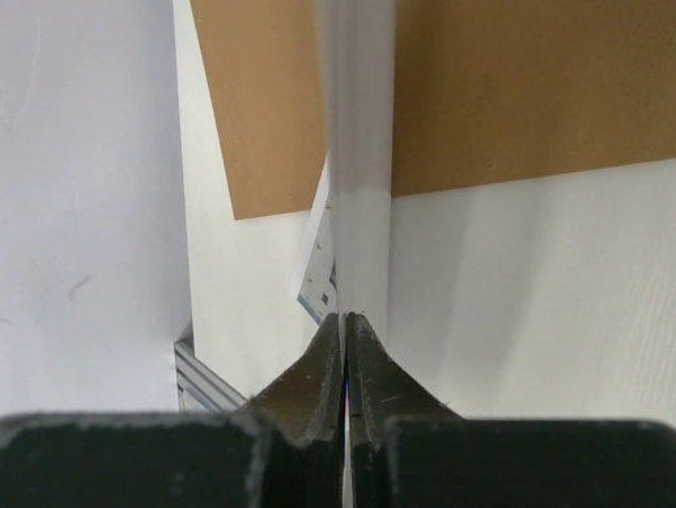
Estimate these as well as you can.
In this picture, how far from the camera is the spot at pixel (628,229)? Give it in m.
0.273
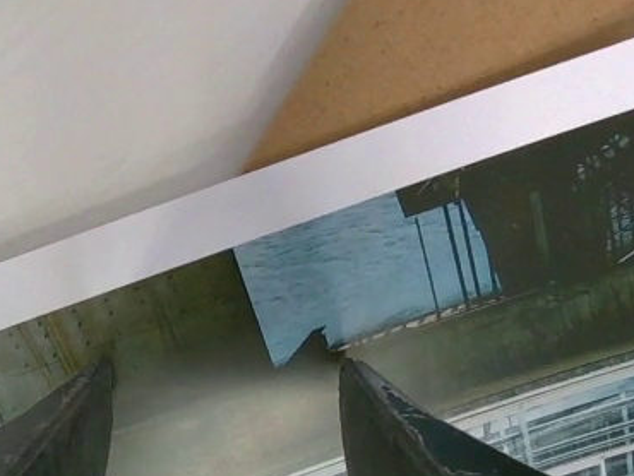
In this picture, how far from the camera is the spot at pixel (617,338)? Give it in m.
0.176
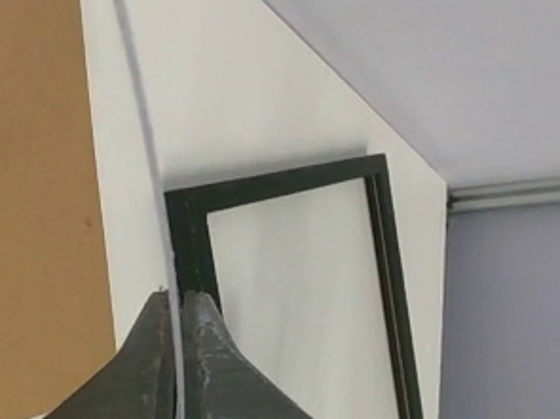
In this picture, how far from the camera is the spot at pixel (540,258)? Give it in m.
0.974
